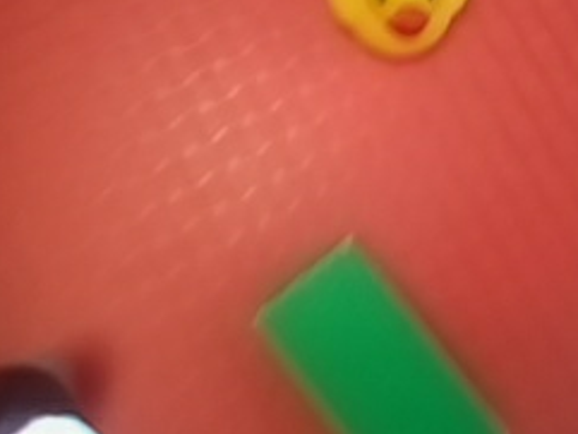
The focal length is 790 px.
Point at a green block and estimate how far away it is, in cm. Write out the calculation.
Pixel: (365, 360)
Edges: (331, 426), (434, 344)
Apparent size = sqrt((434 - 331)**2 + (426 - 344)**2) = 132 px
Real size ~ 3.2 cm
Depth = focal length * real size / apparent size = 790 * 3.2 / 132 = 19.2 cm
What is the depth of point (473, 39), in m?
0.21
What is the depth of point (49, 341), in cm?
19.2
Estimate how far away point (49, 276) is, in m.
0.19
